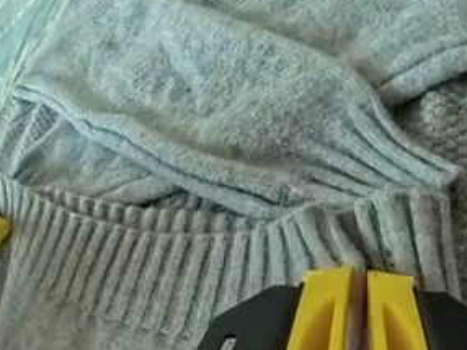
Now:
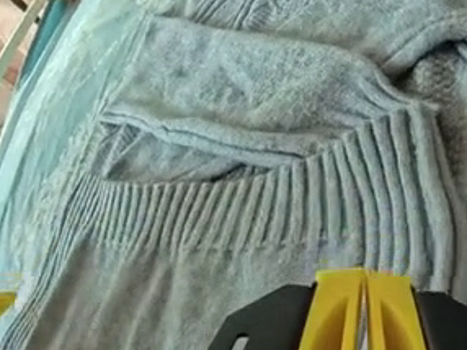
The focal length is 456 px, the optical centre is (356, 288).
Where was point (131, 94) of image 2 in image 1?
[49, 64]
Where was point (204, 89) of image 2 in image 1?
[139, 74]
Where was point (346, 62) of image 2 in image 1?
[333, 78]
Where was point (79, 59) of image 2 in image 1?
out of view
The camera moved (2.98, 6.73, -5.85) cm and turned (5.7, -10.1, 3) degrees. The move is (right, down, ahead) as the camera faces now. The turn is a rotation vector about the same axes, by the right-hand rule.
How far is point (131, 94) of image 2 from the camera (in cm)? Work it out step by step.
In image 1: (49, 64)
Lens distortion: too large to triangulate
Depth by eye ≈ 47.3 cm
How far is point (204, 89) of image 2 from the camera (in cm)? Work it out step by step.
In image 1: (139, 74)
Lens distortion: too large to triangulate
Depth by eye ≈ 39.5 cm
